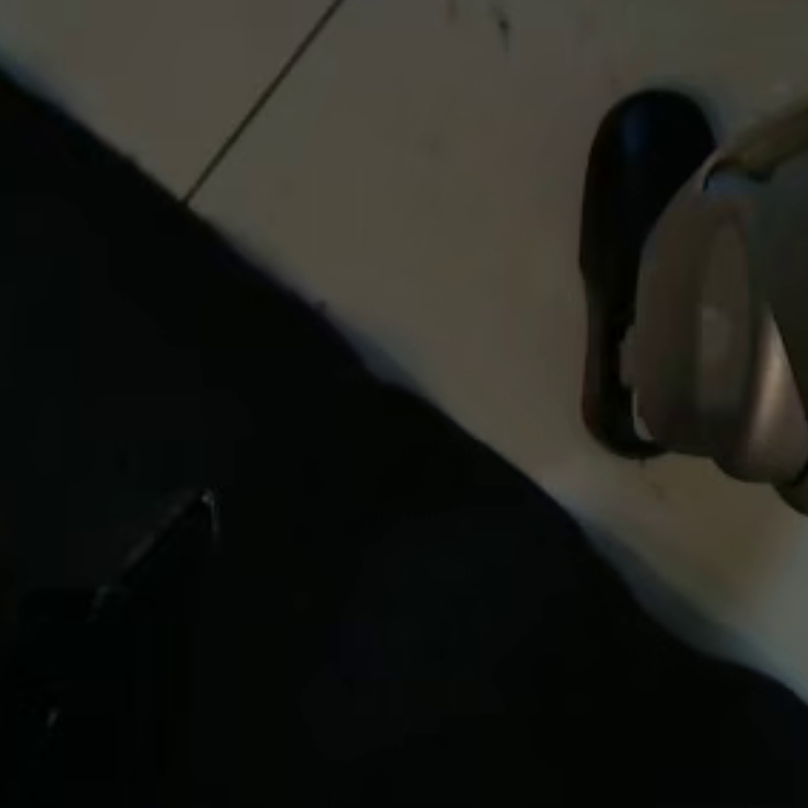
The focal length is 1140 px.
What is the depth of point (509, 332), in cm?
65.5
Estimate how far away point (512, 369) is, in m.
0.660
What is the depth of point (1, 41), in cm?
61.0
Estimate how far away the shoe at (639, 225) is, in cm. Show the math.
True size ≈ 19.6 cm
Opposite edges: (600, 444), (663, 93)
Apparent size = √((663 - 600)² + (444 - 93)²) = 357 px
Depth = focal length · true size / apparent size = 1140 · 19.6 / 357 = 62.6 cm
